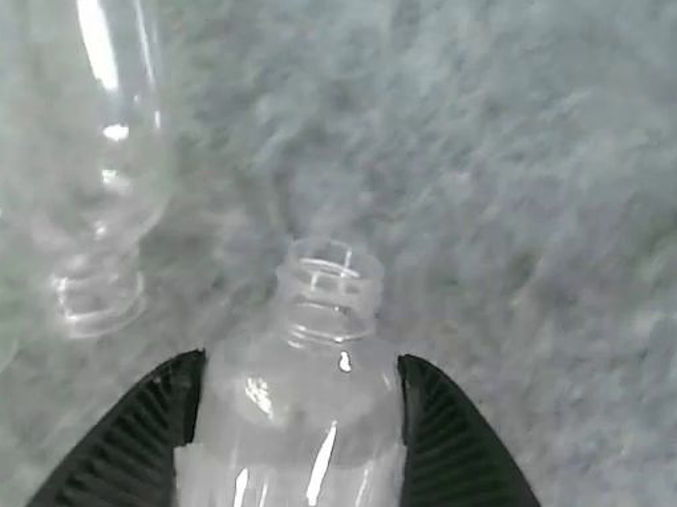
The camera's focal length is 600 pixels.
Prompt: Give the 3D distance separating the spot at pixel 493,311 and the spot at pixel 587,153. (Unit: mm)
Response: 39 millimeters

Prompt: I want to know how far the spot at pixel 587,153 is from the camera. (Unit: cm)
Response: 12.2 centimeters

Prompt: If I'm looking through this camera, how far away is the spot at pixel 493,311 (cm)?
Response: 13.6 centimeters

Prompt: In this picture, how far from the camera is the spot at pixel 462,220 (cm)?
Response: 12.9 centimeters

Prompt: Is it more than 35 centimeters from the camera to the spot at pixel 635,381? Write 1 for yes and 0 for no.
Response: 0

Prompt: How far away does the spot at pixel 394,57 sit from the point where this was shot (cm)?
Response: 11.8 centimeters

